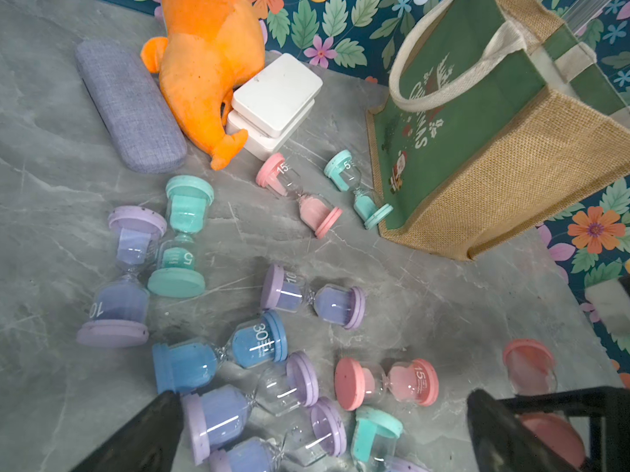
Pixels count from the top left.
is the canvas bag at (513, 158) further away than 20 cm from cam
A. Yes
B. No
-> A
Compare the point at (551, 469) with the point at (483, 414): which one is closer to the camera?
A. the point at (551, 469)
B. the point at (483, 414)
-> A
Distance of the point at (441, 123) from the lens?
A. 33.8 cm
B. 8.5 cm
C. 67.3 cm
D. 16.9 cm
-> A
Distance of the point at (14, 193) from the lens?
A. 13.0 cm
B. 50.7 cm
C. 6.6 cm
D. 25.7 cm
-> D
